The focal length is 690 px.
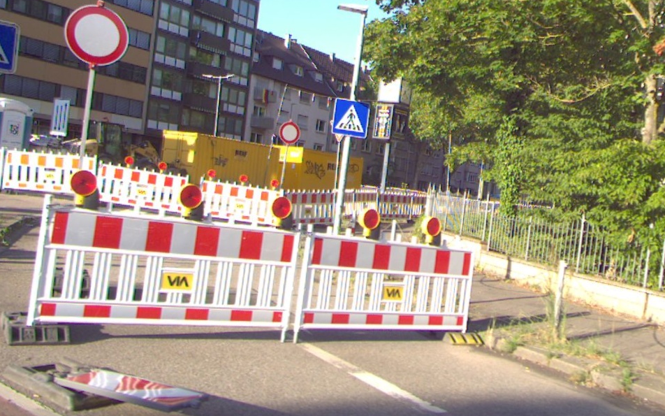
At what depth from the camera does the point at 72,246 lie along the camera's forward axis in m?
5.90

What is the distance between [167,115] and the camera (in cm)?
6473

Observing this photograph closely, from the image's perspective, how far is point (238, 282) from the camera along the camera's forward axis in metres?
10.1

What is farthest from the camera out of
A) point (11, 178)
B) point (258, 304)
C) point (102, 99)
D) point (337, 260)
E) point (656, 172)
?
point (102, 99)

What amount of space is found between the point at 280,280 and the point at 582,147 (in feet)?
17.5

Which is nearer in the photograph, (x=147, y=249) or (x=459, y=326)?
(x=147, y=249)

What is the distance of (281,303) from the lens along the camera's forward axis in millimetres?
8991

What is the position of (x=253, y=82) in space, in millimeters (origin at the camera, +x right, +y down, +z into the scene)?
(-7675, -12211, 72070)

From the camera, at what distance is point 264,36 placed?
78.4m

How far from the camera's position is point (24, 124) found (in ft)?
72.5

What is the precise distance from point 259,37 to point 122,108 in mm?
23020

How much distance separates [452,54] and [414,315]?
854 cm

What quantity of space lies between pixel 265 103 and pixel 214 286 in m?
65.3

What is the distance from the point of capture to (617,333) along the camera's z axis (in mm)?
8283

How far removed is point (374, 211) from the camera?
82.0ft

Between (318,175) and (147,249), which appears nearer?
(147,249)

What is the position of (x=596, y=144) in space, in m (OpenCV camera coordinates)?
(4.30, -1.00, 10.72)

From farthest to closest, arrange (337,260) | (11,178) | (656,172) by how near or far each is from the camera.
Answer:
1. (11,178)
2. (656,172)
3. (337,260)

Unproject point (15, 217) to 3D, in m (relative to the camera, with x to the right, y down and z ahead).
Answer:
(-5.62, 0.17, 13.58)

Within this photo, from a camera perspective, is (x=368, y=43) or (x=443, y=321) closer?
(x=443, y=321)

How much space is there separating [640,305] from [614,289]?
513 mm

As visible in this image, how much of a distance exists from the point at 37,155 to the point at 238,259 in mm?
18236

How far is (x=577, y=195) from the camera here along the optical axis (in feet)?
39.4
